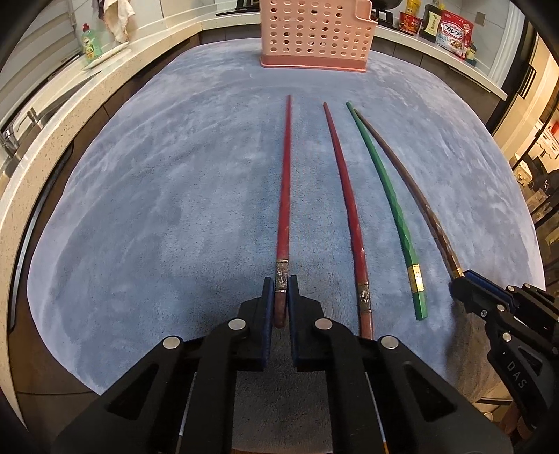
[request] In this picture, how far from the camera is the point at x=411, y=232?
[reply] Roughly 0.148 m
[request] In this picture, how far from the camera is the point at x=193, y=67?
[reply] Roughly 0.289 m
[request] In this picture, how far from the camera is the point at x=363, y=74?
[reply] Roughly 0.280 m
[request] In this picture, how far from the camera is the point at x=433, y=255?
[reply] Roughly 0.139 m
